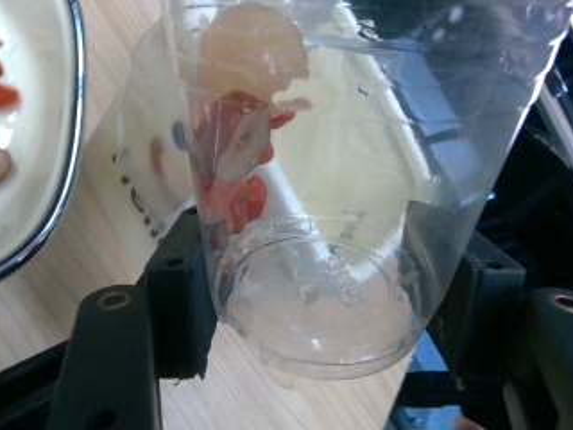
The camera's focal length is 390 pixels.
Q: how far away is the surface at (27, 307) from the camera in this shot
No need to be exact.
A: Roughly 0.21 meters from the viewpoint.
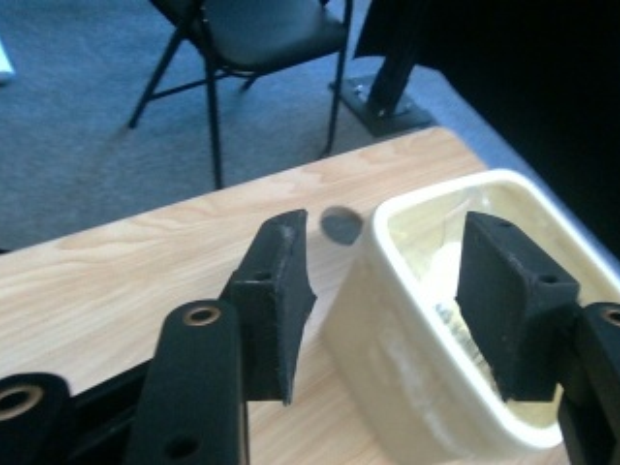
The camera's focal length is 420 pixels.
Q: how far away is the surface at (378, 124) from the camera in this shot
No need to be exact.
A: Roughly 1.49 meters from the viewpoint.
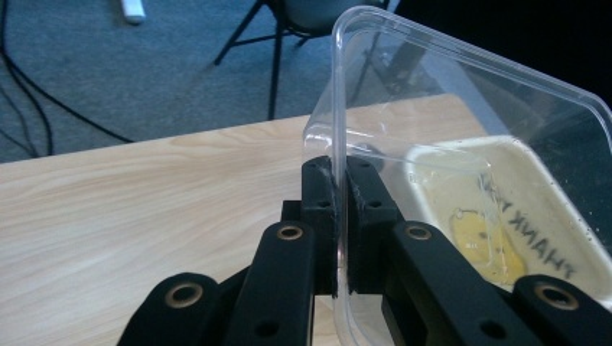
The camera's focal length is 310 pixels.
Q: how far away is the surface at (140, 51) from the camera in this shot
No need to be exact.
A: Roughly 1.20 meters from the viewpoint.
